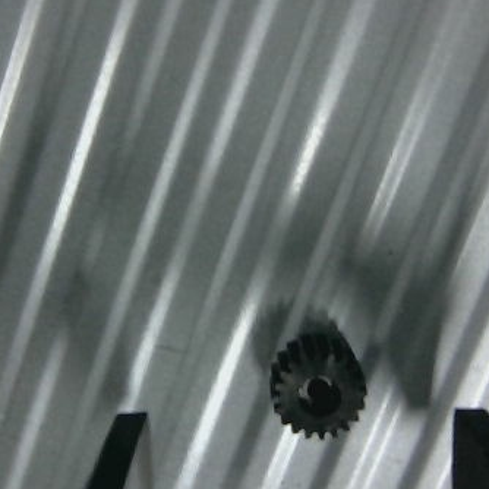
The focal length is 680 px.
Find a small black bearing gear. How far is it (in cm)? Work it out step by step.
Pixel: (315, 382)
Edges: (308, 332), (325, 432)
Apparent size = sqrt((325 - 308)**2 + (432 - 332)**2) = 101 px
Physical size ~ 2.2 cm
Depth = focal length * physical size / apparent size = 680 * 2.2 / 101 = 14.8 cm
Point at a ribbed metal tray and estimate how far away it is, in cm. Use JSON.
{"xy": [390, 90], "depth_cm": 15.5}
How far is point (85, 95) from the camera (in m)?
0.16
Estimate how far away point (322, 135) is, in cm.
15.7
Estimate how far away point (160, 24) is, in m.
0.15
